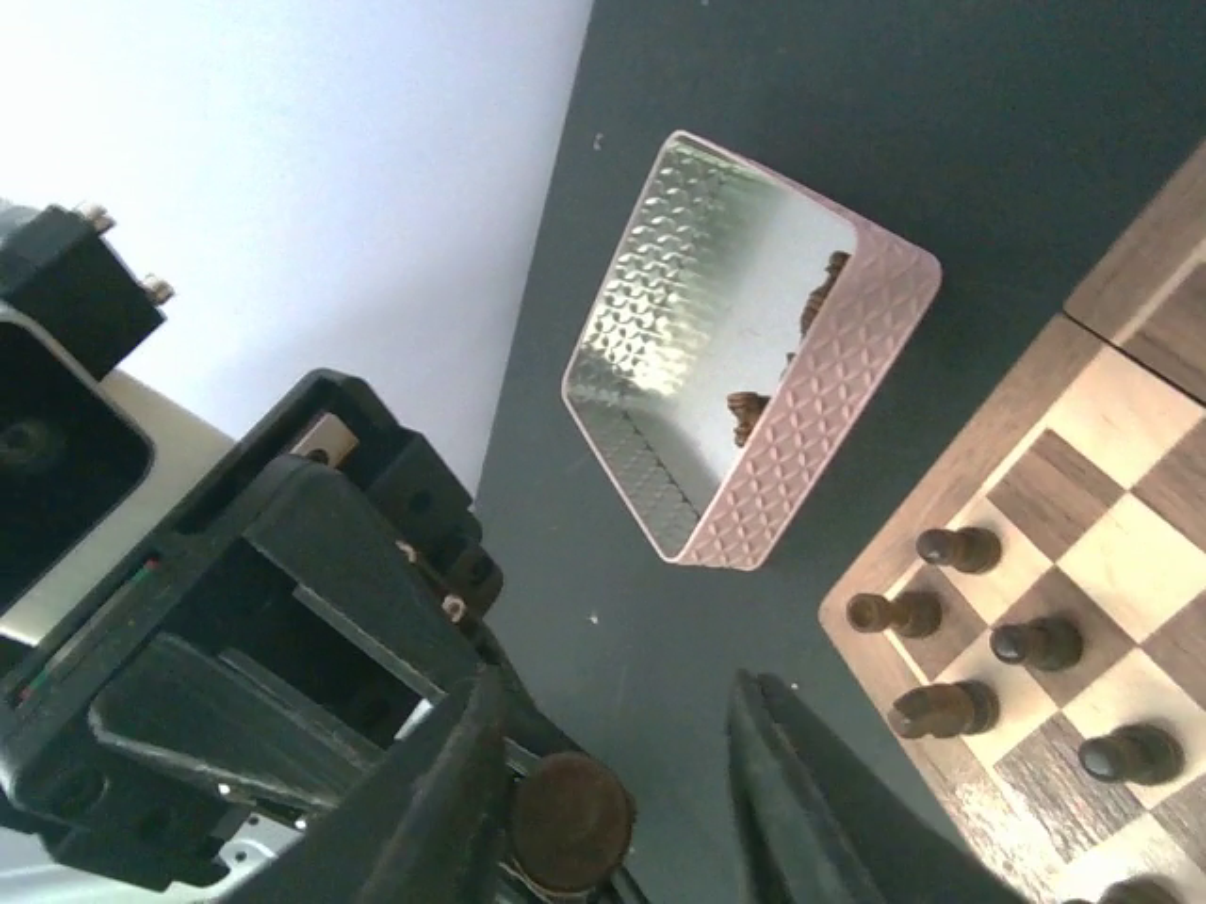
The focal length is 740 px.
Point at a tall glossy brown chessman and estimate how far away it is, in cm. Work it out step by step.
Pixel: (965, 707)
Opposite edges: (939, 683), (945, 736)
Span in pixels = sqrt((945 - 939)**2 + (736 - 683)**2) = 53 px
Real span ~ 1.6 cm
Distance = focal length * real span / span in pixels = 740 * 1.6 / 53 = 22.3 cm
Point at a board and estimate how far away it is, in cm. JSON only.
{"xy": [1078, 462], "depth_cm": 21.9}
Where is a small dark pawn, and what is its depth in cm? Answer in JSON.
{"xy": [1140, 754], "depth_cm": 18.5}
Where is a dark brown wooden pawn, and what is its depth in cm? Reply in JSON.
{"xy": [969, 550], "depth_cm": 23.2}
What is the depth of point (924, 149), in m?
0.31
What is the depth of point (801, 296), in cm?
36.0
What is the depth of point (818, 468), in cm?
33.6
